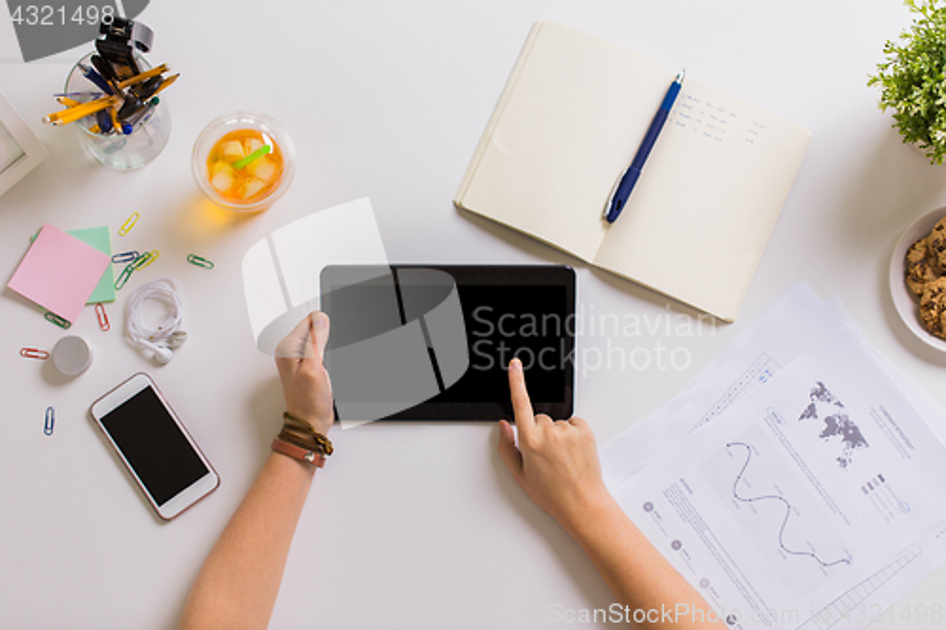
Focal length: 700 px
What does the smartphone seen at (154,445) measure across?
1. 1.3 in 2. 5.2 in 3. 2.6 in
3

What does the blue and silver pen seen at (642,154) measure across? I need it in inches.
0.4 in

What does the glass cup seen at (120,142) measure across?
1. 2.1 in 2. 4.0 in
2

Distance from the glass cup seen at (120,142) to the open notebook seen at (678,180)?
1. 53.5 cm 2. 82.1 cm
1

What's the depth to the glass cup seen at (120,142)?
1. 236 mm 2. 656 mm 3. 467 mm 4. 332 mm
2

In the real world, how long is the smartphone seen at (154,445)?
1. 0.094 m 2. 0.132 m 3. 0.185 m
2

